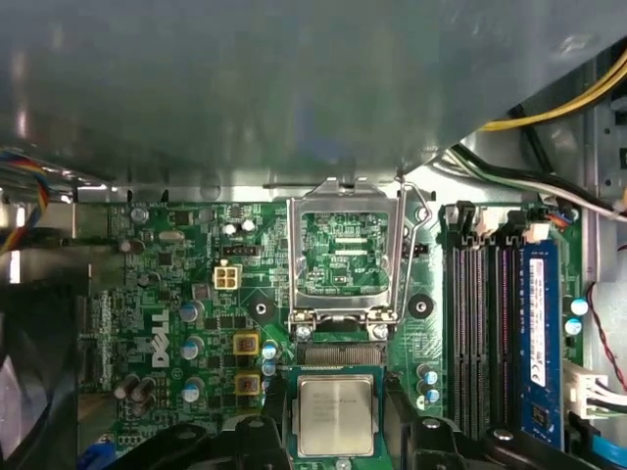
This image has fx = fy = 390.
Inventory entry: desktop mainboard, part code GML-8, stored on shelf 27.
1. What distance is the spot at (584, 182) from the camera at? Round it. Tell me briefly.
Somewhere near 20 centimeters.
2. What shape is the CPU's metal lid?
The CPU's metal lid is roughly square.
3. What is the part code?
The part code is GML-8.
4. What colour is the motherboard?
Green
5. I'd like the distance from the camera to the cpu seen at (334, 416). Round it. Tell me briefly.
I'd estimate 15 centimeters.
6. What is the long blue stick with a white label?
It is a RAM memory module.
7. From where the camera sits, does the spot at (174, 319) lie nearer than the spot at (550, 118)? Write 1 for yes and 0 for no.
0
